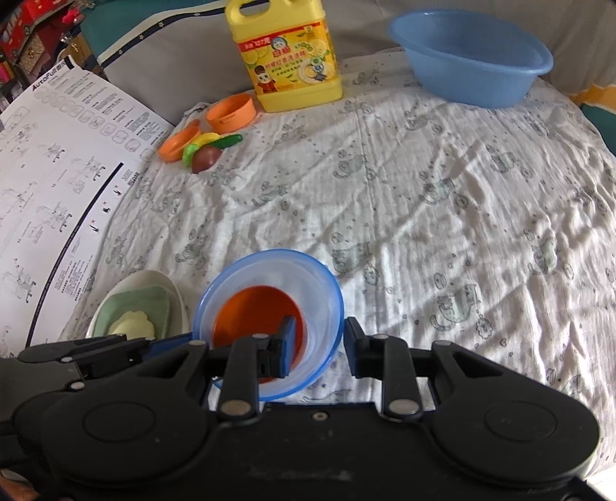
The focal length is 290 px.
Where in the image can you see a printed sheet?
[57, 174]

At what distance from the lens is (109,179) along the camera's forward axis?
479 millimetres

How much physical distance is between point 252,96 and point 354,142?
1.013 ft

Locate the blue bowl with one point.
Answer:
(327, 292)

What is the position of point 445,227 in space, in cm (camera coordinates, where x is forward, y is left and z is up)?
(25.2, -11.9, 2.5)

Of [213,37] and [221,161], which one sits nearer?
[221,161]

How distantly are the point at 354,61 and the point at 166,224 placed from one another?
17.57 inches

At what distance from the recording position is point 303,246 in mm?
278

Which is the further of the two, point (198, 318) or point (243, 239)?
point (243, 239)

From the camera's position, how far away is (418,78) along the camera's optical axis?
1.290ft

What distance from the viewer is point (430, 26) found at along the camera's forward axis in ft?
1.248

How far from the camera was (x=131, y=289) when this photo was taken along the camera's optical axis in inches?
11.65

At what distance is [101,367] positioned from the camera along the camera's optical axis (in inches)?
4.98

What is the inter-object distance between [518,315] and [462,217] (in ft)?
0.363

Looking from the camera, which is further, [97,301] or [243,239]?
[97,301]

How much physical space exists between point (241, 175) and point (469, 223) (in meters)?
0.291

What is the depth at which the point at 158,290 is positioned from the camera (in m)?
0.276

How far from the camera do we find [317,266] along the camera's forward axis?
0.559 feet

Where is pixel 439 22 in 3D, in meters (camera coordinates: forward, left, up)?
(0.372, -0.229, 0.441)
